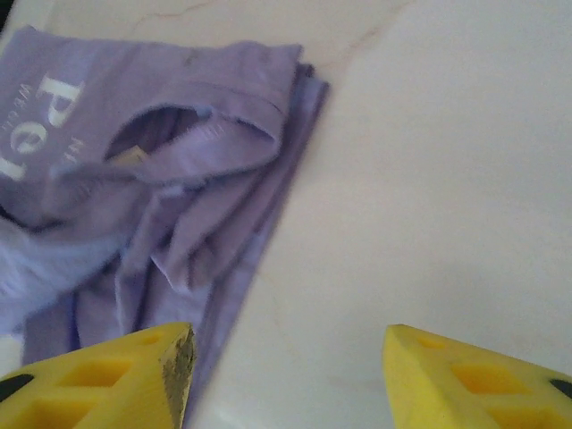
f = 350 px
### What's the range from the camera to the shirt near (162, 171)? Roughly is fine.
approximately 18 centimetres

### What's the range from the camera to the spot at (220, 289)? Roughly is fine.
approximately 19 centimetres

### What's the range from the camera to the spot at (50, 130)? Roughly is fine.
approximately 25 centimetres

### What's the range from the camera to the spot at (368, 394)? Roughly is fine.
approximately 16 centimetres

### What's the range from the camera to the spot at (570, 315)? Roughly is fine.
approximately 13 centimetres

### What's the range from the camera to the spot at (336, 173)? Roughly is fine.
approximately 18 centimetres

